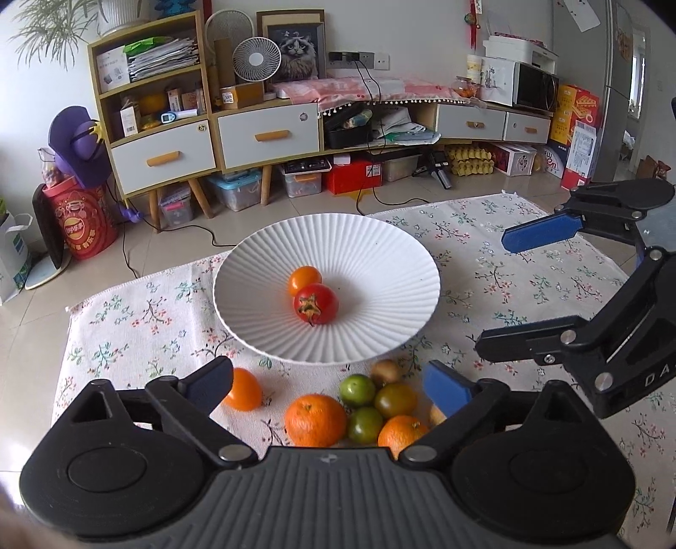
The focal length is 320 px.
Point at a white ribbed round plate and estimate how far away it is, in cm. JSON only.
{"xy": [383, 275], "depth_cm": 31.1}
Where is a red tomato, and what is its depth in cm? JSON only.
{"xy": [315, 303], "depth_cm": 26.0}
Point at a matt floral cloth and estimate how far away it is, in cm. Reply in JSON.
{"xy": [151, 327], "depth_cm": 29.3}
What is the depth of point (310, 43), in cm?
100.2
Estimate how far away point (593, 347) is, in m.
0.08
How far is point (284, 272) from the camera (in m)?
0.32
